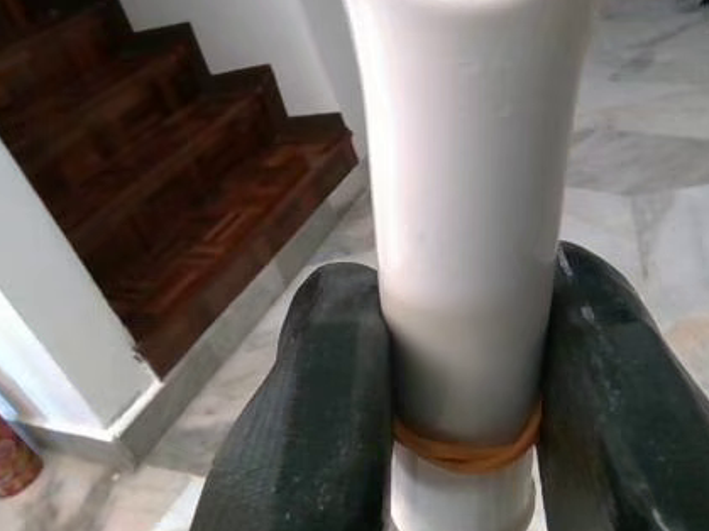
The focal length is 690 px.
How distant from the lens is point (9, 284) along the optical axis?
1.179m

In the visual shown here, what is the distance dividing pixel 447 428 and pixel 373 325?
0.058ft

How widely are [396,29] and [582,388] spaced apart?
40 mm

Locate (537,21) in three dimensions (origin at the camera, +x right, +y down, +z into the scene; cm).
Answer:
(1.6, -2.1, 5.7)

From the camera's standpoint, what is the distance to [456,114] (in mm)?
62

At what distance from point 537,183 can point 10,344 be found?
54.27 inches

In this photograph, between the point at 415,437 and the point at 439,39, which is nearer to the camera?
the point at 439,39

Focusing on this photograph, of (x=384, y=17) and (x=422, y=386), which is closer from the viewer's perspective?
(x=384, y=17)

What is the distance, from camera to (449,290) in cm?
7.2

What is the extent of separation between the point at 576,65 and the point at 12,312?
1.278 metres

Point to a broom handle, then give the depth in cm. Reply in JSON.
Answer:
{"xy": [466, 153], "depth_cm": 6.4}

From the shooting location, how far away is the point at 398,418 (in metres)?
0.086

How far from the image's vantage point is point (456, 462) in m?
0.086

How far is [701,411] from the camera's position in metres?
0.064

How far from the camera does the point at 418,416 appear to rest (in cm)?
8.4

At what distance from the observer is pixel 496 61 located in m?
0.059

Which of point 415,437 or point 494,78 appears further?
point 415,437

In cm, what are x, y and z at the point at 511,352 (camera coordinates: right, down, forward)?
(1.8, 1.0, 7.7)
